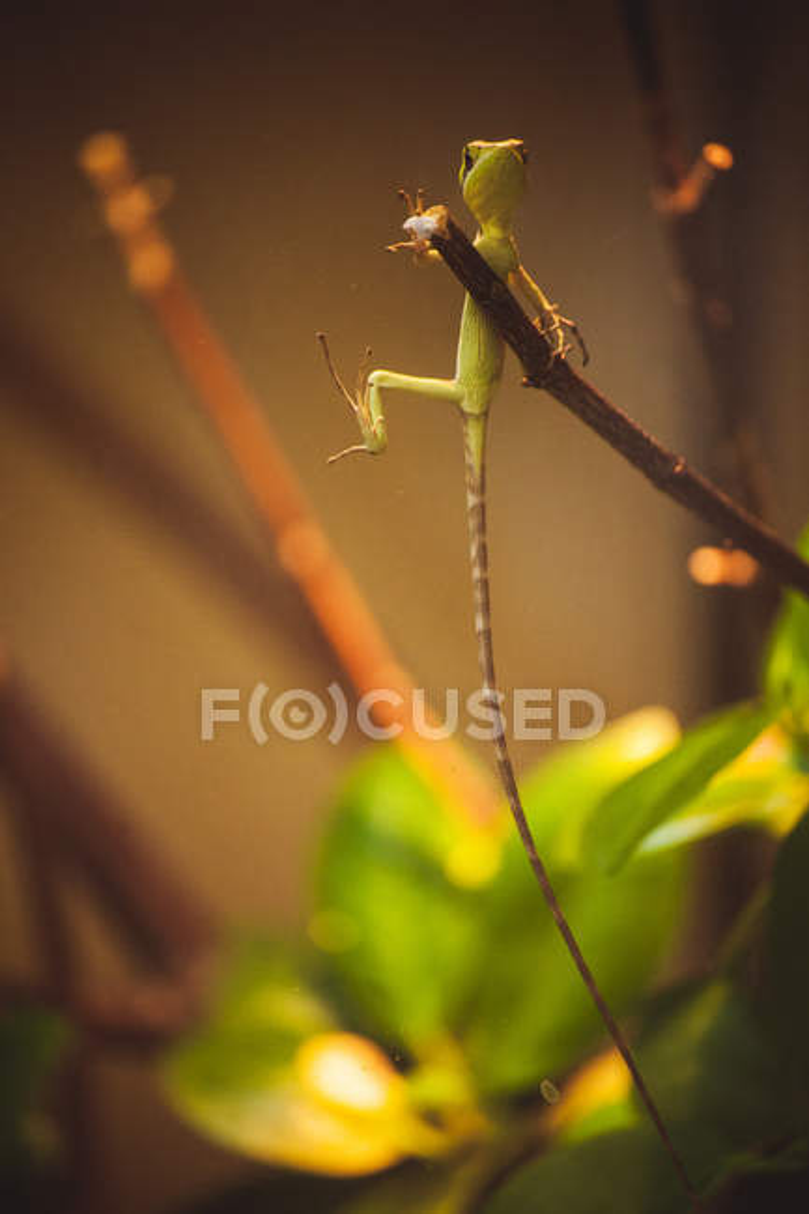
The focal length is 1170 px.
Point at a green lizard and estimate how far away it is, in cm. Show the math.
Location: (475, 400)
Edge pixels: (468, 146), (692, 1192)
Span in pixels = √((692 − 468)² + (1192 − 146)²) = 1070 px
Physical span ≈ 27.0 cm
Depth = focal length × physical span ÷ span in pixels = 1170 × 27.0 ÷ 1070 = 29.5 cm
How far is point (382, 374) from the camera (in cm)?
31.4
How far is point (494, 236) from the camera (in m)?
0.296
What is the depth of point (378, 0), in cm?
44.3
